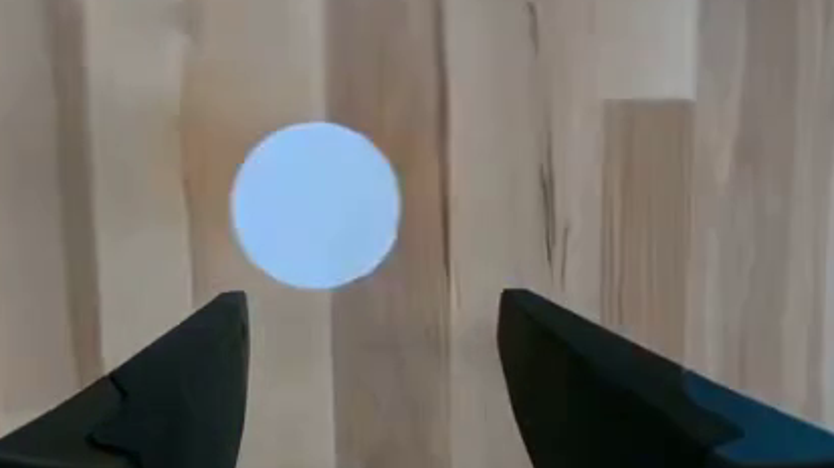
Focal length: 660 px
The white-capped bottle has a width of 0.045 meters.
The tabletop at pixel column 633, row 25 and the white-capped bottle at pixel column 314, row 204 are 0.142 meters apart.
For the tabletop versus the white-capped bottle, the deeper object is the tabletop.
